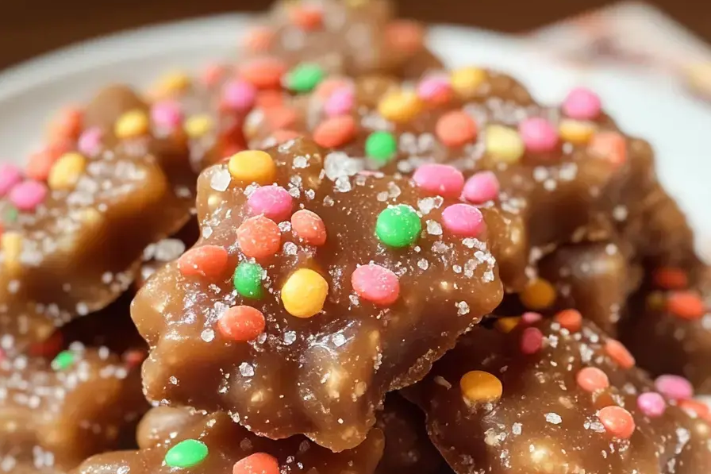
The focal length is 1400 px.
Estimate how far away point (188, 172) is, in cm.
24.3
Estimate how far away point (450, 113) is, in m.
0.24
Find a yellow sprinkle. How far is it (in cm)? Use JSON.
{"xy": [252, 166], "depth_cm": 20.7}
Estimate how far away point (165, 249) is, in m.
0.23
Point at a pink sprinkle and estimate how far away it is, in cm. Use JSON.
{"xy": [439, 179], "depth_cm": 21.3}
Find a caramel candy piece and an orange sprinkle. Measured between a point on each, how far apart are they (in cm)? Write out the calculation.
Caramel candy piece: pixel (311, 295), depth ≈ 19.5 cm
Orange sprinkle: pixel (204, 262), depth ≈ 19.8 cm
Gap across the image ≈ 1.6 cm
Depth gap = 19.8 - 19.5 = 0.3 cm
Distance = √(gap across the image² + depth gap²) = √(1.6² + 0.3²) = 1.6 cm
